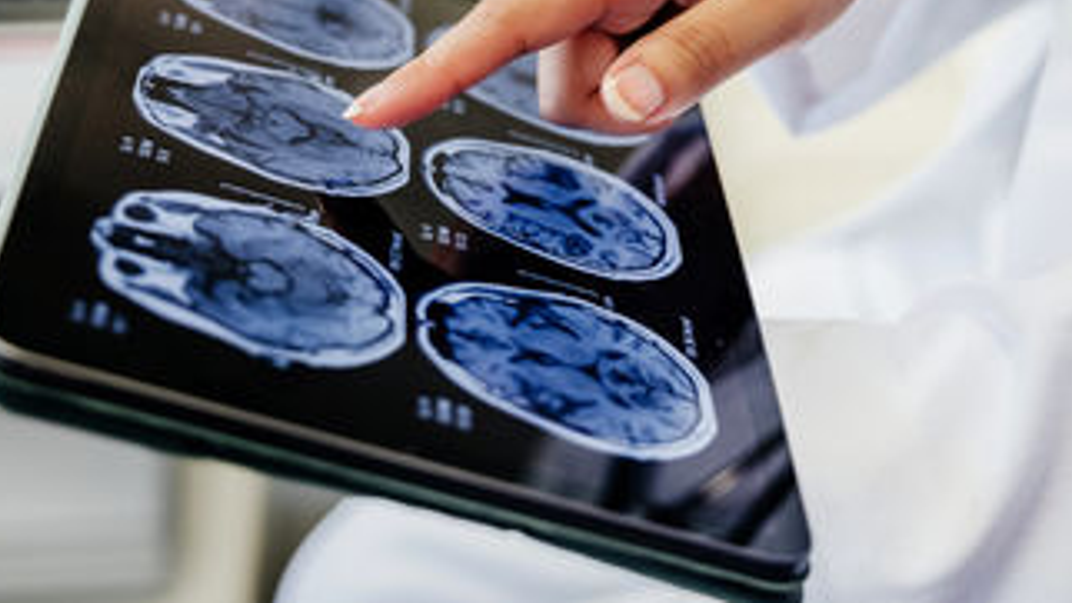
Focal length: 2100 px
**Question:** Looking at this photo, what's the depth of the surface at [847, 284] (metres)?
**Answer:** About 0.712 m.

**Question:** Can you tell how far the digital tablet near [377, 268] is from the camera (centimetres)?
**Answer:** Approximately 50.5 cm.

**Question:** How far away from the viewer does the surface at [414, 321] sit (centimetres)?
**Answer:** It's roughly 49.3 cm from the lens.

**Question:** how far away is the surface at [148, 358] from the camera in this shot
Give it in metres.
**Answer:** Roughly 0.450 m.

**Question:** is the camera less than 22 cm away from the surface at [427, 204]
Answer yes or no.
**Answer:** No

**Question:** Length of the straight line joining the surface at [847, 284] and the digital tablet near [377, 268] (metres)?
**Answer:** Looks like 0.250 m.

